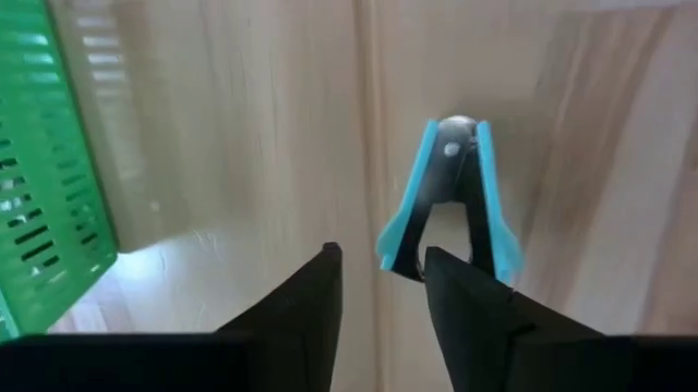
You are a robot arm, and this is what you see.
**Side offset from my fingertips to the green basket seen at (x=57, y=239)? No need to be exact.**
Left: 0.15m.

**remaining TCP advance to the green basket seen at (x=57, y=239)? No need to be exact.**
Approximately 0.05m.

